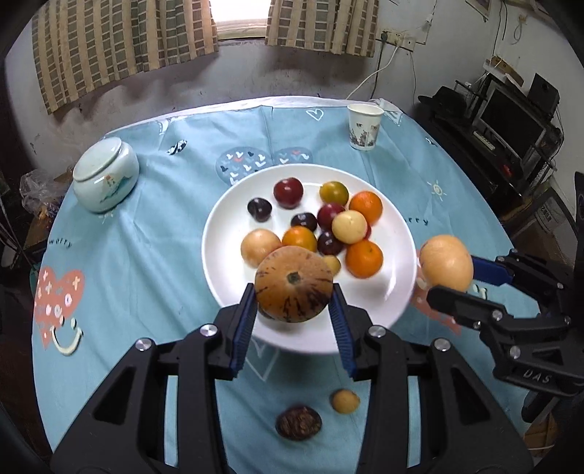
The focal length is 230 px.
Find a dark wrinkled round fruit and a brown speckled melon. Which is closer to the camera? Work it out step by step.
Dark wrinkled round fruit: at (305, 219), depth: about 26.8 cm
Brown speckled melon: at (292, 279), depth: about 10.6 cm
Comparison: 10.6 < 26.8
Closer to the camera: brown speckled melon
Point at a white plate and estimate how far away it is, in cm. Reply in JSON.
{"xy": [384, 293], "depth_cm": 24.0}
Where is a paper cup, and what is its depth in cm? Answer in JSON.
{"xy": [364, 116], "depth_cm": 35.2}
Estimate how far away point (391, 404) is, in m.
0.044
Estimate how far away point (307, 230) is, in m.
0.243
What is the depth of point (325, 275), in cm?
11.4
